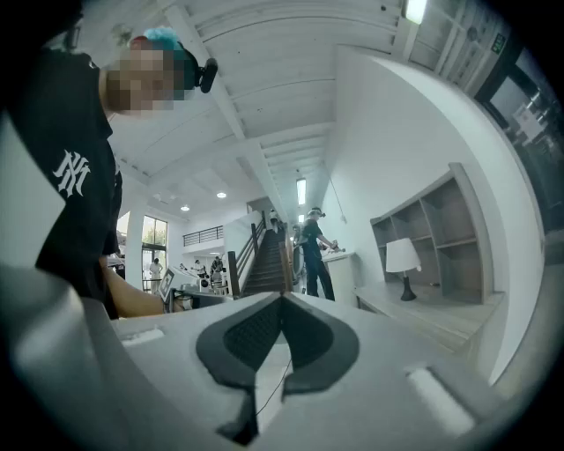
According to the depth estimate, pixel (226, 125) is 1.49 m from the camera.
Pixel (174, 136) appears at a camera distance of 1.37 m.
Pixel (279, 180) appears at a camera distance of 3.02 m.
